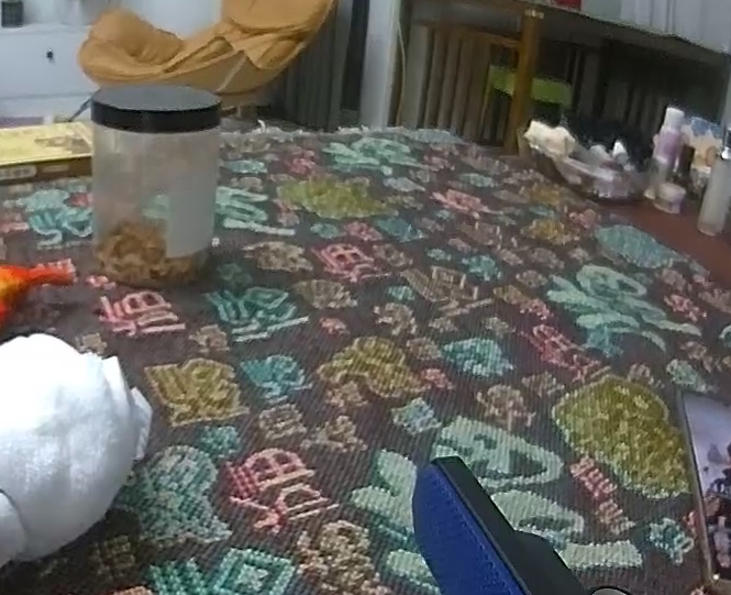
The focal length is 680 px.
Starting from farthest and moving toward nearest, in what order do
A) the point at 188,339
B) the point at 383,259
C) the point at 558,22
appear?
the point at 558,22
the point at 383,259
the point at 188,339

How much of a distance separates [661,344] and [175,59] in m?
1.96

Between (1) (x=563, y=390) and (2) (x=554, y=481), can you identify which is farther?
(1) (x=563, y=390)

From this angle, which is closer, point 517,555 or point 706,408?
point 517,555

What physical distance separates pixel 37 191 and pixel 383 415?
1.255 feet

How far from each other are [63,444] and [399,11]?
8.543 ft

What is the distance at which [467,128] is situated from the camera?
8.163 feet

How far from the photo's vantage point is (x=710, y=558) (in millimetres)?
276

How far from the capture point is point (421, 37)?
2.50 m

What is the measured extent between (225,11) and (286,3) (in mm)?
310

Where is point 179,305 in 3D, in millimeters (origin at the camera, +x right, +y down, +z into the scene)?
(-114, 5, 407)

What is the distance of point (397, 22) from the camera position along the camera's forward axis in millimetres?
2542

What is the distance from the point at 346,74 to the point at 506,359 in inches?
98.18

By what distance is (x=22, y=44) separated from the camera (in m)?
2.44

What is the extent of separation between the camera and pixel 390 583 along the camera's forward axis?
0.814ft

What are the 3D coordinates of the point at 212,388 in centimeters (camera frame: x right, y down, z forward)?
(-7.7, 4.7, 33.8)

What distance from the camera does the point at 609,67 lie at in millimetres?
2903

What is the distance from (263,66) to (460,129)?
79.0 centimetres

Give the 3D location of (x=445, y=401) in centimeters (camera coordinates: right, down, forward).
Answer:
(4.4, 5.5, 36.0)

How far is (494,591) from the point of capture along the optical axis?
8.8 cm

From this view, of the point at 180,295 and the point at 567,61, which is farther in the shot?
the point at 567,61

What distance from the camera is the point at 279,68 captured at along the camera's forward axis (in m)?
2.21

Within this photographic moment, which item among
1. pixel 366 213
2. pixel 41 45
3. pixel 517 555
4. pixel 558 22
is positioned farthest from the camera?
pixel 41 45
